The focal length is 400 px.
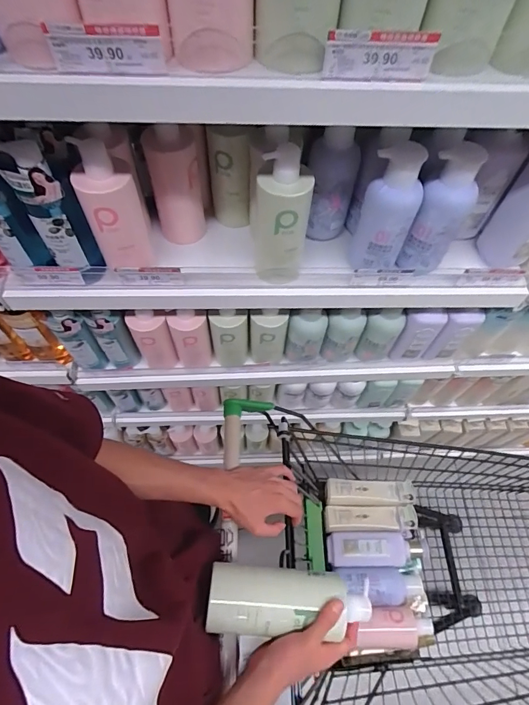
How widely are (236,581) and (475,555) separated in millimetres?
811

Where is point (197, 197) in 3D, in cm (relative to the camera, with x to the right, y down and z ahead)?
(-11.1, -25.6, 65.7)

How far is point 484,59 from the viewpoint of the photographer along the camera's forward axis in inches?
15.64

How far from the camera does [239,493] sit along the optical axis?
58.6 cm

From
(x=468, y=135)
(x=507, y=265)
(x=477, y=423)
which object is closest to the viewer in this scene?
(x=468, y=135)

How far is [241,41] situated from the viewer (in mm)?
364

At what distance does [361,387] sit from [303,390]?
0.529 ft

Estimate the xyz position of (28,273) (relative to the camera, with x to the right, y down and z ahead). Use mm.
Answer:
(-361, -120, 610)

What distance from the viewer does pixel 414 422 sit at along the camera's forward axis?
1.263m

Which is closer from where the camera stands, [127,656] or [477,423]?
[127,656]

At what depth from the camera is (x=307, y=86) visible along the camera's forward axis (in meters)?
0.384

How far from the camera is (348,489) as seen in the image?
40.14 inches

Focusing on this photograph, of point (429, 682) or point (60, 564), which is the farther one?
point (429, 682)

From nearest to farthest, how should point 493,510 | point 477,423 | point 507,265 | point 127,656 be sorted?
point 127,656 → point 507,265 → point 493,510 → point 477,423

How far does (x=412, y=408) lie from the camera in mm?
1220

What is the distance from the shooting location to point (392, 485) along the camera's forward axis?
40.26 inches

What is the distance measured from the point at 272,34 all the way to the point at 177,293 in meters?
0.382

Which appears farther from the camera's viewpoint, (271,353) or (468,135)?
(271,353)

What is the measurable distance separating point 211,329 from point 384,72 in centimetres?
51.4

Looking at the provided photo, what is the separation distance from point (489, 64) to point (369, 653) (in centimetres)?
110.8

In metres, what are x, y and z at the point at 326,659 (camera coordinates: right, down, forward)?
(0.077, 0.381, 0.494)

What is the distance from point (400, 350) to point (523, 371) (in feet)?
1.203

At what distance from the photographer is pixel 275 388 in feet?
3.548
